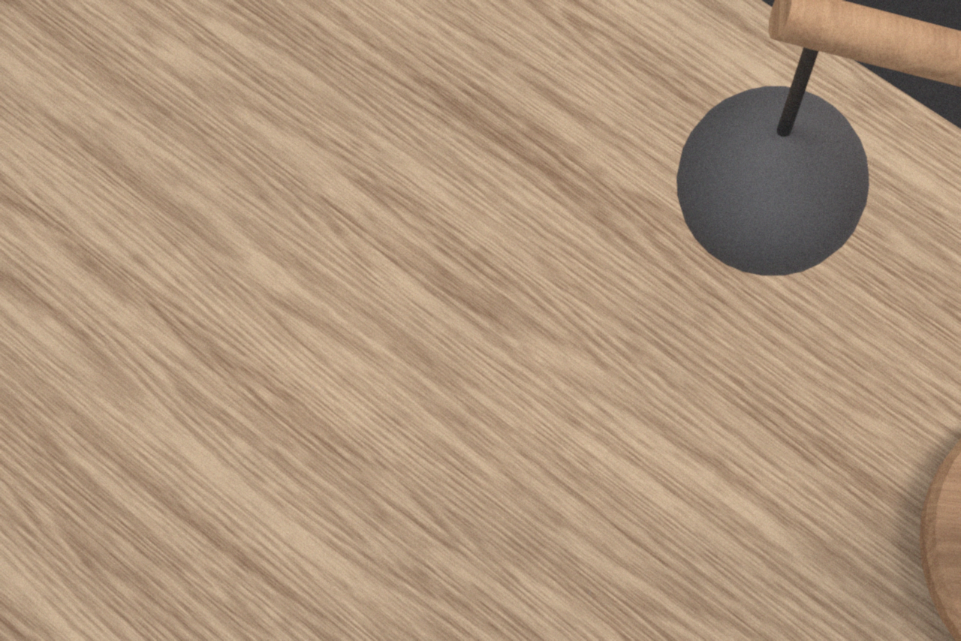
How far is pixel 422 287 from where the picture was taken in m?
0.645

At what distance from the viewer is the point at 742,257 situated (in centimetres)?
36.3

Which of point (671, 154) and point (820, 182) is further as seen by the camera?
point (671, 154)

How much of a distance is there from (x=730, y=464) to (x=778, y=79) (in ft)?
0.562

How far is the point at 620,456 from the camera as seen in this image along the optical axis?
0.617 meters

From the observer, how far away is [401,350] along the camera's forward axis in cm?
63.4

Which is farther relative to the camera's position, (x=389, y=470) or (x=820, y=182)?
(x=389, y=470)

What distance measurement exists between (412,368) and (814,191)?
0.299 m

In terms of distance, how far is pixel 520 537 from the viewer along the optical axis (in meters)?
0.604

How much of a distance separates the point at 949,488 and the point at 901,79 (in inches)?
35.20

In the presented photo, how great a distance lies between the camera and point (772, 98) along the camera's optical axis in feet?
1.179

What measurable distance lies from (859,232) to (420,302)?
177mm

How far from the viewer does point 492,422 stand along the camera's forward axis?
24.50 inches

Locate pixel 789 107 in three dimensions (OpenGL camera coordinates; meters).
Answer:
(0.064, 0.044, -0.342)

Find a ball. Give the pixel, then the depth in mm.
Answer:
(772, 182), 351 mm

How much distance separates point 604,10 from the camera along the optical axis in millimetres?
698

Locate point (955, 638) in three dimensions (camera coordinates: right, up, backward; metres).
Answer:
(0.168, -0.113, -0.585)

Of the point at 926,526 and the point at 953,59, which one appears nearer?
the point at 953,59
